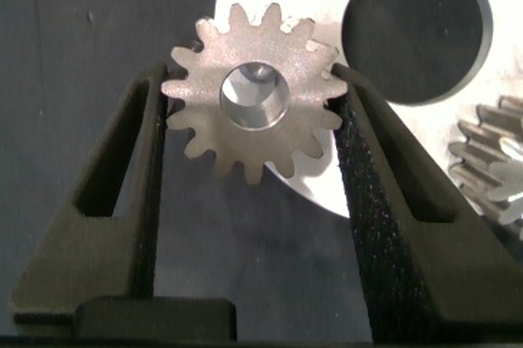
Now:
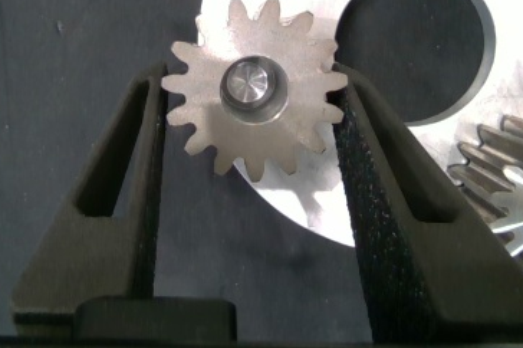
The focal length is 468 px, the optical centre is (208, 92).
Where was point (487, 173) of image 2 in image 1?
[485, 147]
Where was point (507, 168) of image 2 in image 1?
[504, 142]
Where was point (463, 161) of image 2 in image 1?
[463, 139]
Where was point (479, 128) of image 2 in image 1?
[478, 108]
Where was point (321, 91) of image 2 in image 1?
moved
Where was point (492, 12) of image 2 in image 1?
out of view
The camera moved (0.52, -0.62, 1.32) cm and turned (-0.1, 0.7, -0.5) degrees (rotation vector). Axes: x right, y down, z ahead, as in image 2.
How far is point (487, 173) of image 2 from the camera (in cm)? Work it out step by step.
In image 1: (485, 147)
Lens distortion: small
Corrected for the turn = (485, 147) rotated by (0.1, -0.7, 0.5) degrees = (477, 148)
Shift in y = 148 − 173 = -25 px
Pixels from centre = 148 − 92 = 56 px
Depth = (focal length × move down − pixels from centre × move ahead) ÷ shift = (468 × (-0.62) − 56 × 1.32) ÷ (-25) = (-290.16 − 73.92) ÷ (-25) = -364.08 ÷ (-25) = 14.6 cm
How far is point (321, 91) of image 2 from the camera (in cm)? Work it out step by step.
In image 1: it moved, so can't triangulate
Estimated depth ≈ 10.4 cm
